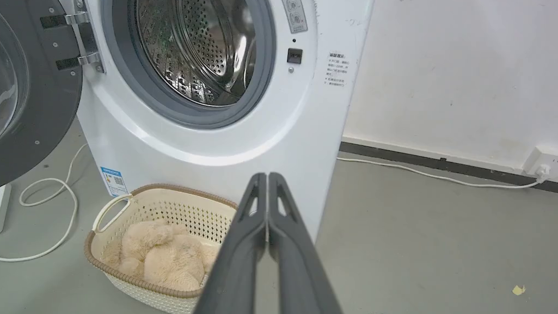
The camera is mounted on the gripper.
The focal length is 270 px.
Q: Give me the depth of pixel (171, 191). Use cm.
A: 62.3 cm
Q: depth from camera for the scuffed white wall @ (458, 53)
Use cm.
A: 80.7 cm
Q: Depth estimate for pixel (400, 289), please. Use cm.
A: 62.0 cm
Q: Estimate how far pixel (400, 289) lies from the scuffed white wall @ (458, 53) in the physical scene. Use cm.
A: 68.0 cm
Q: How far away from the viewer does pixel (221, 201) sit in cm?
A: 60.2 cm
